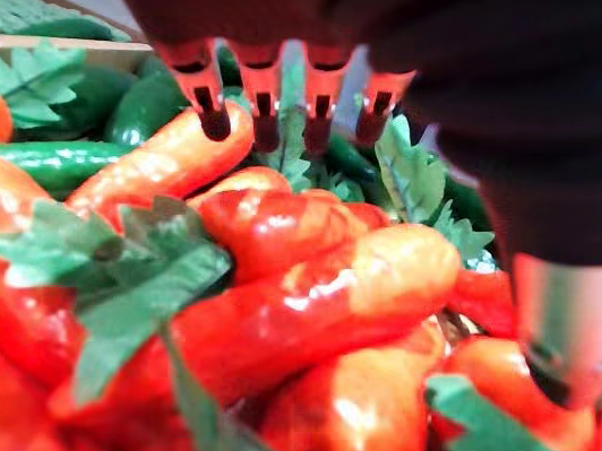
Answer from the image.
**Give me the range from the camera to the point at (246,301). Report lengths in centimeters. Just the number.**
11.3

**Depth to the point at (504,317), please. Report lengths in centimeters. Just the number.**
13.9

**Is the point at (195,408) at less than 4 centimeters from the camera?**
no

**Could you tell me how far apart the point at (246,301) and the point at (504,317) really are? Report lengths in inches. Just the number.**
4.1

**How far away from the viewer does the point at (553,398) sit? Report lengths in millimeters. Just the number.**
77

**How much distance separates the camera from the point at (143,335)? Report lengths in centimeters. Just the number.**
10.2

